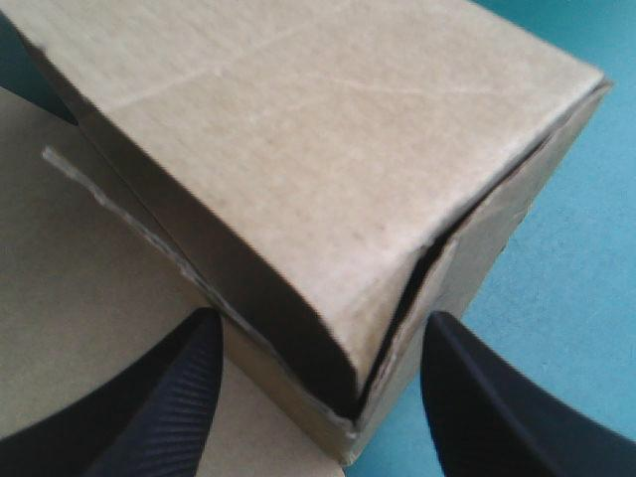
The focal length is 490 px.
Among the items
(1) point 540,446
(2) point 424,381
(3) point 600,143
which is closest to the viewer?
(1) point 540,446

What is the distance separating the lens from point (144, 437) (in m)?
0.072

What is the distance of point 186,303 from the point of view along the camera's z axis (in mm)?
283

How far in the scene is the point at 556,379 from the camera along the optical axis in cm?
26.0

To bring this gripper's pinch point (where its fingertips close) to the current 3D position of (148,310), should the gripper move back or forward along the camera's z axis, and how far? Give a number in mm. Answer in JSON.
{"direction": "forward", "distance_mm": 161}

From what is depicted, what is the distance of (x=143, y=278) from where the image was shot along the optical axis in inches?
11.50

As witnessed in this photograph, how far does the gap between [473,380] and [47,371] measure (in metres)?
0.259

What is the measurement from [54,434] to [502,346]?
0.809ft

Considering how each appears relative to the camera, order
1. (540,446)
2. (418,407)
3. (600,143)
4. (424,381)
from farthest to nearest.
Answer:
(600,143)
(418,407)
(424,381)
(540,446)

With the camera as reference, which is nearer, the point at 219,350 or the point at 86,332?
the point at 219,350

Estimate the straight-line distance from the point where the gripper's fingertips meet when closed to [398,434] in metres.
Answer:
0.153

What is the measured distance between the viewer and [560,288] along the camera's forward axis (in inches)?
11.09

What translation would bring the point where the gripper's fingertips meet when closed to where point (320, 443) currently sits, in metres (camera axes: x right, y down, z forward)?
(0.000, 0.075, 0.110)

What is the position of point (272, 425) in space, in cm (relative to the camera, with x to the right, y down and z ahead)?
(-2.3, 10.7, 25.2)

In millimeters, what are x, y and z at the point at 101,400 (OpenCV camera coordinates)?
(-34, 29, 78)

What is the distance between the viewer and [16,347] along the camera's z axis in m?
0.277

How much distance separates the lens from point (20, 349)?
10.89 inches

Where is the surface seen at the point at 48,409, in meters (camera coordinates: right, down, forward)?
(-0.142, 0.103, 0.261)

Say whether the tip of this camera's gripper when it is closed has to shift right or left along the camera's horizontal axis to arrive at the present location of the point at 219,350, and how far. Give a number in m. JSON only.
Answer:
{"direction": "left", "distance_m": 0.025}

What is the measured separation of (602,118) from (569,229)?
0.294ft

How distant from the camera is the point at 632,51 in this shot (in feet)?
1.167

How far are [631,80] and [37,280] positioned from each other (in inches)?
16.14

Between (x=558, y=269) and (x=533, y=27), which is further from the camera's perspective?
(x=533, y=27)

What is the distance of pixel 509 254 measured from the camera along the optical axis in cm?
29.2

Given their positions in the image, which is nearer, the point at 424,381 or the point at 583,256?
the point at 424,381

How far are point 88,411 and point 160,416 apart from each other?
11mm

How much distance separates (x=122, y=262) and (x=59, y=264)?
0.039 m
